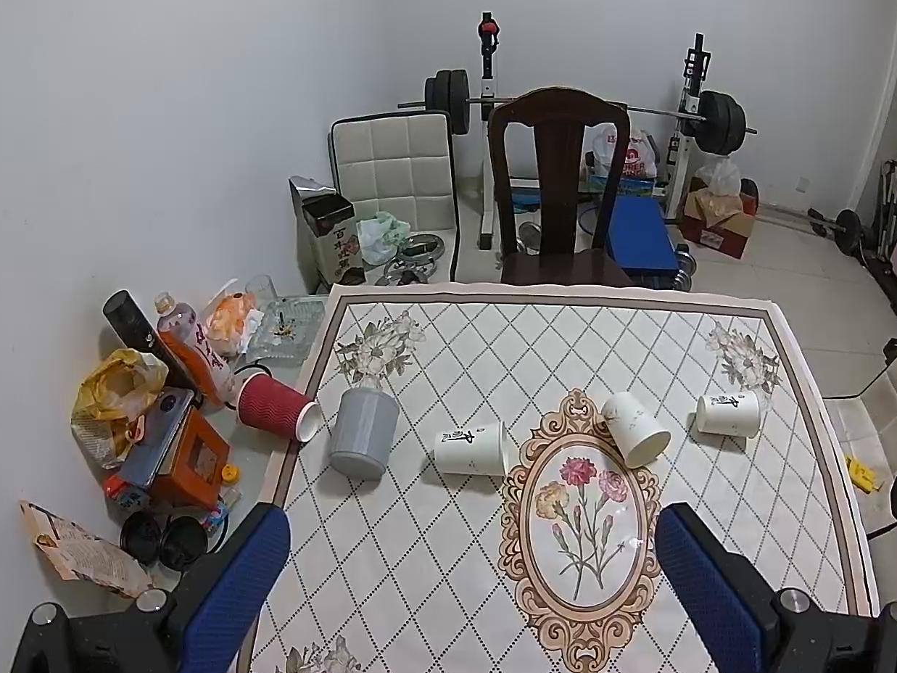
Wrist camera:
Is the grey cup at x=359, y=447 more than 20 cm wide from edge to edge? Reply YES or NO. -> NO
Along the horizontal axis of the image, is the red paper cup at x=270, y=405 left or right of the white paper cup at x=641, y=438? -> Left
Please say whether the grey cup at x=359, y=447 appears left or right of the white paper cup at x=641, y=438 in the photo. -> Left
